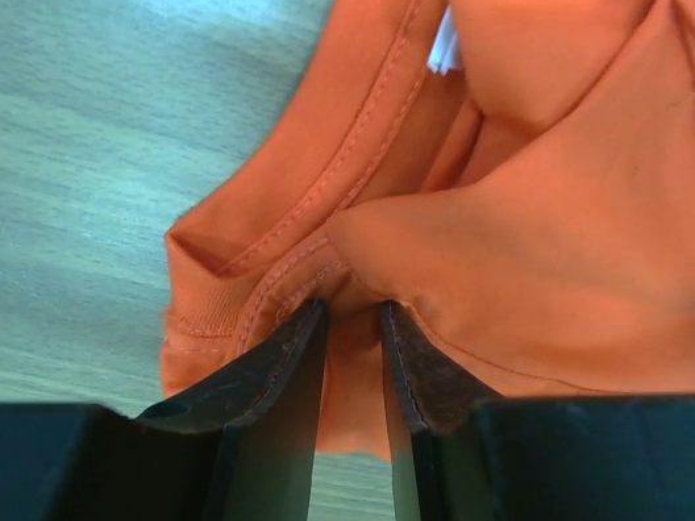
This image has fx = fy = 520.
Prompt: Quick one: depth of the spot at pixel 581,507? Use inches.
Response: Its depth is about 1.2 in.

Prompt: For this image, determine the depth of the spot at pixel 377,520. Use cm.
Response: Around 18.8 cm.

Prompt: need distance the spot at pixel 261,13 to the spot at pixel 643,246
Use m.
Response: The distance is about 0.121 m.

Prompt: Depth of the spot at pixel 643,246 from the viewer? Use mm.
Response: The spot at pixel 643,246 sits about 143 mm away.

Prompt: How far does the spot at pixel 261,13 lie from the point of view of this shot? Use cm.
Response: It's about 12.6 cm away.

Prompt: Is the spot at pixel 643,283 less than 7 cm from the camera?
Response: No

